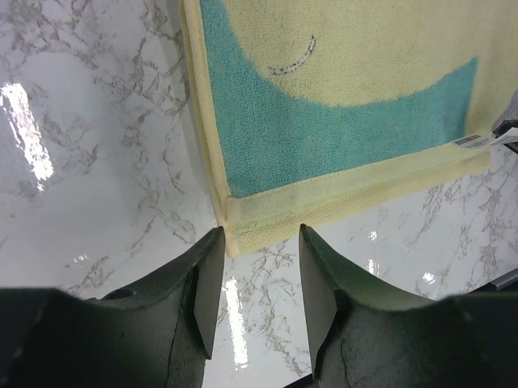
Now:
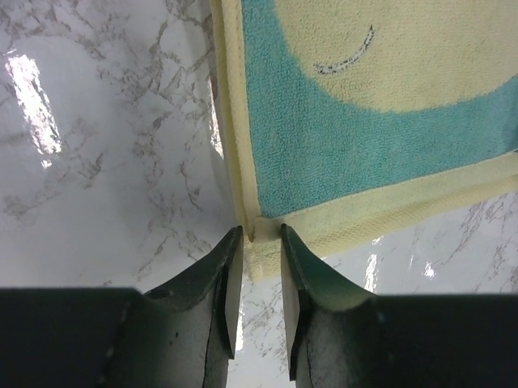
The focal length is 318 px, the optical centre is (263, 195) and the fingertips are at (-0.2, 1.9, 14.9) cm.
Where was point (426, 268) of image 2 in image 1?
[395, 248]
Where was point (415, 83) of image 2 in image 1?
[357, 81]
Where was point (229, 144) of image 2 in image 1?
[200, 134]
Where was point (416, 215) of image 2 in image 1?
[375, 198]
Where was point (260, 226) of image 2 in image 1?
[232, 205]
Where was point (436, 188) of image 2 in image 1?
[388, 173]
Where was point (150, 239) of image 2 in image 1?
[140, 218]
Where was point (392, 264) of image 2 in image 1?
[362, 243]
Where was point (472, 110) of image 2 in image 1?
[412, 104]
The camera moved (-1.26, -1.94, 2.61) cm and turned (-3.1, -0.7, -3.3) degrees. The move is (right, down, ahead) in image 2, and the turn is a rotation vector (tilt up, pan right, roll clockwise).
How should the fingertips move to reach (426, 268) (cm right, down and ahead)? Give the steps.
Same point in image 1: (395, 248)
Lens distortion: small
Corrected for the turn = (395, 248) rotated by (3.1, 0.7, 3.3) degrees = (396, 238)
Disparity in x = 396 - 426 = -30 px
Pixels from centre = 396 - 263 = 133 px
Depth = (focal length * move right - pixels from centre * move ahead) / disparity = (318 * (-1.26) - 133 * 2.61) / (-30) = (-400.68 - 347.13) / (-30) = -747.81 / (-30) = 24.9 cm
Right of the camera = (x - centre x) * depth / focal length = (426 - 263) * 24.9 / 318 = 12.8 cm
Down from the camera = (y - centre y) * depth / focal length = (268 - 195) * 24.9 / 318 = 5.7 cm
Offset = (right, down, depth) - fingertips = (12.8, 5.7, 24.9) - (-0.2, 1.9, 14.9) = (13.0, 3.8, 10.0) cm
Would closing now pinch that exact spot? no
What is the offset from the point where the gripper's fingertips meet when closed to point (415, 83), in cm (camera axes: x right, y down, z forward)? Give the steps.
Same point in image 1: (357, 81)
Lens distortion: small
Corrected for the turn = (357, 81) rotated by (3.1, 0.7, 3.3) degrees = (370, 67)
Disparity in x = 370 - 415 = -45 px
Pixels from centre = 370 - 263 = 107 px
Depth = (focal length * move right - pixels from centre * move ahead) / disparity = (318 * (-1.26) - 107 * 2.61) / (-45) = (-400.68 - 279.27) / (-45) = -679.95 / (-45) = 15.1 cm
Right of the camera = (x - centre x) * depth / focal length = (415 - 263) * 15.1 / 318 = 7.2 cm
Down from the camera = (y - centre y) * depth / focal length = (83 - 195) * 15.1 / 318 = -5.3 cm
Offset = (right, down, depth) - fingertips = (7.2, -5.3, 15.1) - (-0.2, 1.9, 14.9) = (7.4, -7.2, 0.2) cm
Would closing now pinch that exact spot? no
